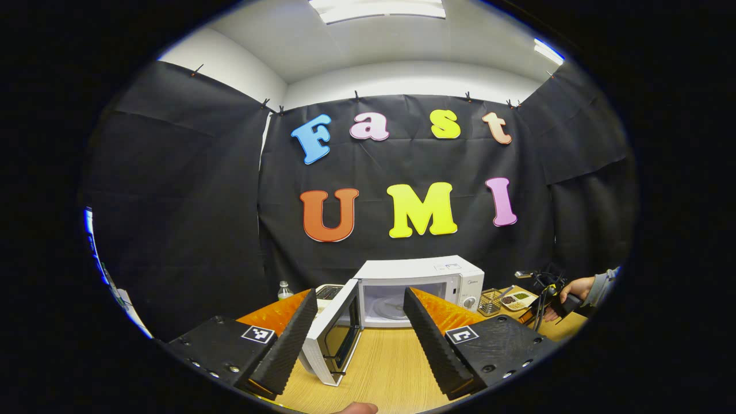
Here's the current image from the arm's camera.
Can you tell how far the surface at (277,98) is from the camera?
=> 52.7 inches
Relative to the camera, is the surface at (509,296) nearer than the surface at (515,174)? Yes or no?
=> yes
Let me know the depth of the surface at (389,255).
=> 31.8 inches
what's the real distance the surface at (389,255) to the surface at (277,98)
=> 72.9 inches
